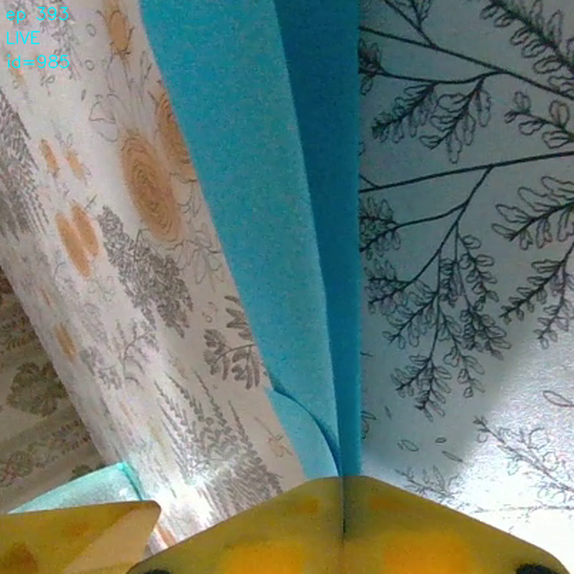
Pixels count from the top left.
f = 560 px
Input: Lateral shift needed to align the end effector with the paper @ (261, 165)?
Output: left: 1.7 cm
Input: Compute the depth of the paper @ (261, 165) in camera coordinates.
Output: 12.1 cm
